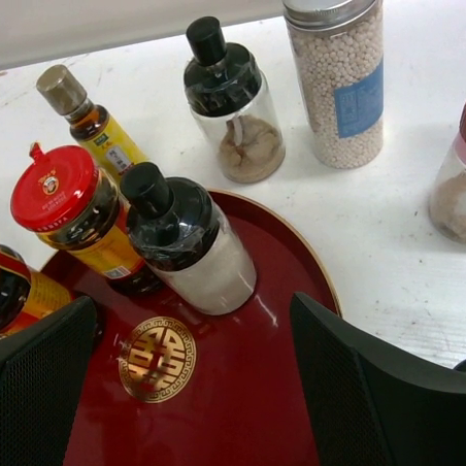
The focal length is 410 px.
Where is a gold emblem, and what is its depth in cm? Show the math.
Pixel: (158, 355)
Edges: (157, 318), (157, 402)
Size in the image = 402 - 318 = 84 px
Actual size ≈ 6.8 cm
Distance = focal length × actual size / size in the image = 410 × 6.8 / 84 = 33.2 cm
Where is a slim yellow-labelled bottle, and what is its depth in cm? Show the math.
Pixel: (96, 131)
Edges: (72, 135), (104, 108)
Size in the image = √((104 - 72)² + (135 - 108)²) = 42 px
Actual size ≈ 3.4 cm
Distance = focal length × actual size / size in the image = 410 × 3.4 / 42 = 33.2 cm
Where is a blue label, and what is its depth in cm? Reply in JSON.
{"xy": [360, 102], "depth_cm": 28.6}
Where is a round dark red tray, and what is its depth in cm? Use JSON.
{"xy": [193, 407], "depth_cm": 30.3}
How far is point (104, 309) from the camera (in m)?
0.372
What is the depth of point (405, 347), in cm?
27.1
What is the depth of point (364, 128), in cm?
30.7
